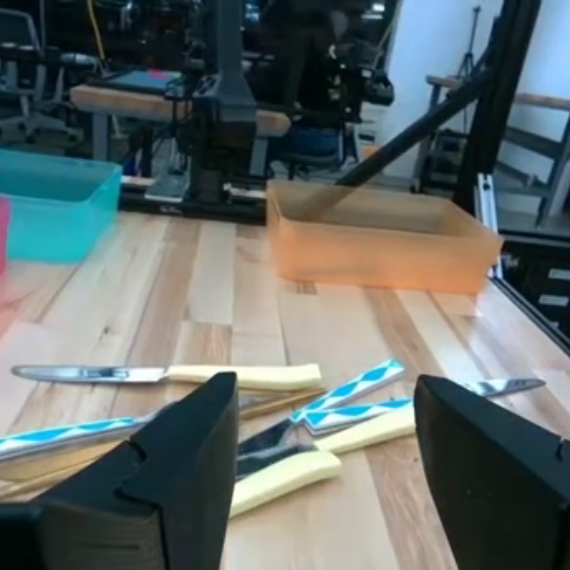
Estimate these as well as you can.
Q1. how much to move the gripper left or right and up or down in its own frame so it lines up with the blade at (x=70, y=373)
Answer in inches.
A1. left by 6.1, then down by 4.6

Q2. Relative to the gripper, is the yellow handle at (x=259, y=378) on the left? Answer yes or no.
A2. yes

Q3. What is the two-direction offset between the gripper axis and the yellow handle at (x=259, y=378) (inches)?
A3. left by 0.9, then down by 4.9

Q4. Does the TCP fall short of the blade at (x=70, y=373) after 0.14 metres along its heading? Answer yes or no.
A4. yes

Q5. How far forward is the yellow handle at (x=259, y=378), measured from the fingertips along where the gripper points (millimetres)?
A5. 244

